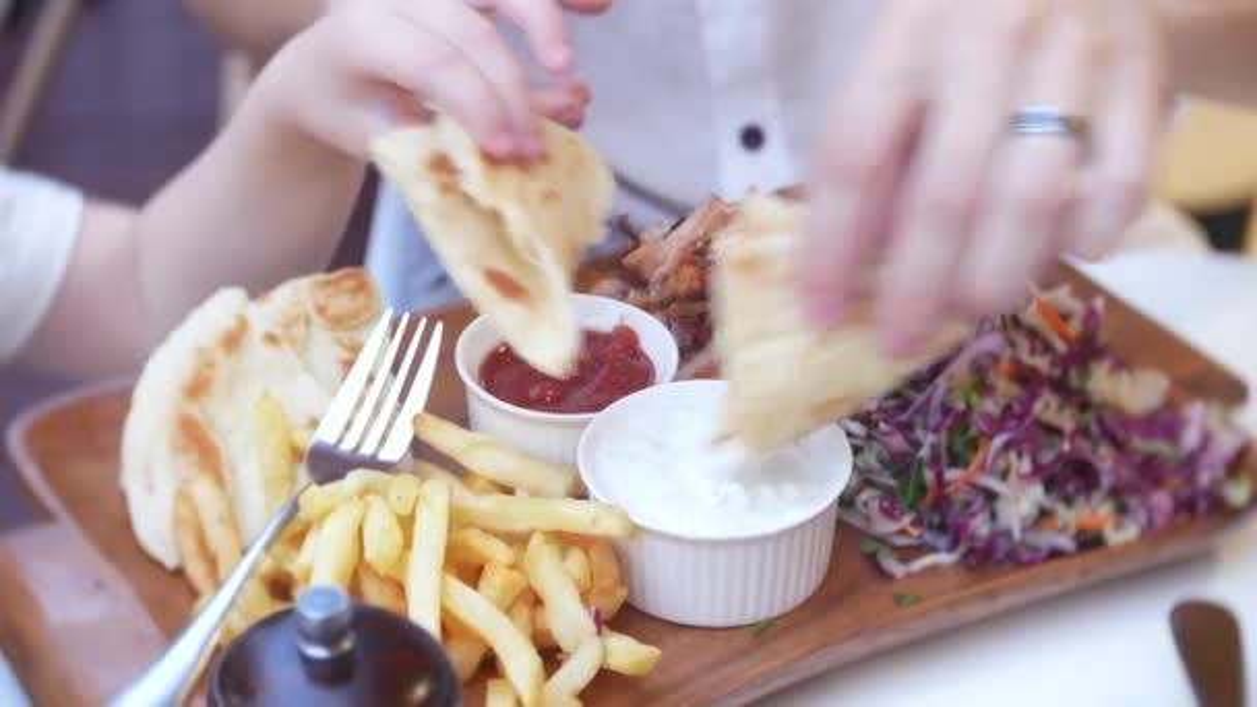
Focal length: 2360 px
How long is it, the silver ring?
[A] 2 cm
[B] 3 cm
A

gripper aperture needed for the french fry at (540,515)? Roughly is fine.
1 cm

Please compute the straight-line distance between the pita bread piece held in hand at (505,226) and the shredded red cabbage salad at (1034,449).
[A] 4 cm
[B] 19 cm
[C] 11 cm
[D] 7 cm
B

Can I get the width of the pita bread piece held in hand at (505,226)?
[A] 9 cm
[B] 6 cm
B

